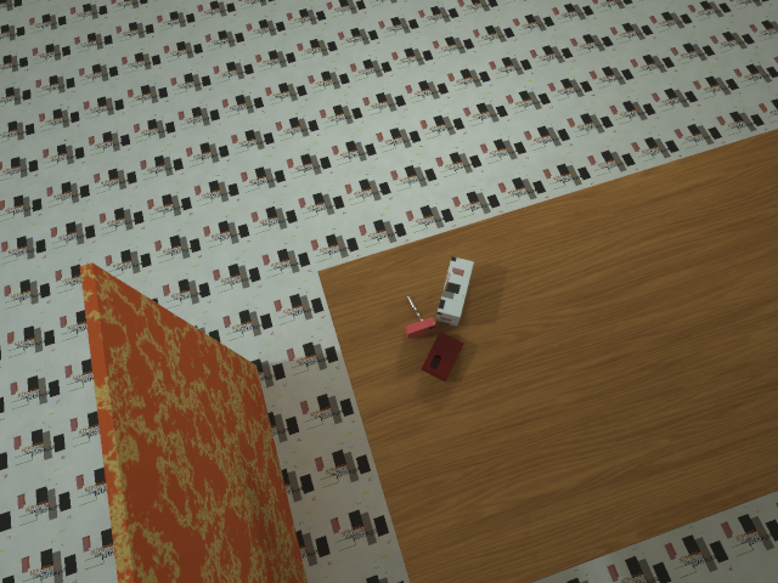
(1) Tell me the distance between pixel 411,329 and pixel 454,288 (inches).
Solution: 4.6
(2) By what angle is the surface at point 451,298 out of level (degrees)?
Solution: 0
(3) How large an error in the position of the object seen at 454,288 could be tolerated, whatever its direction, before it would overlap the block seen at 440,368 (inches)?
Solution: 1.0
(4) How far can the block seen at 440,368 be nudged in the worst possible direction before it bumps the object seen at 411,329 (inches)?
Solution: 0.5
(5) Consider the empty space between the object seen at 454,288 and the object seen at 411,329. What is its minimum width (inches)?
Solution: 0.3
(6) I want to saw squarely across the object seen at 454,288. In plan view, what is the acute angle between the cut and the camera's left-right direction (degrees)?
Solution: 21
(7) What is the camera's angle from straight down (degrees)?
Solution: 19
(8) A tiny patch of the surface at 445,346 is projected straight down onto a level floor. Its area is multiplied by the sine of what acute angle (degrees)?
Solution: 90
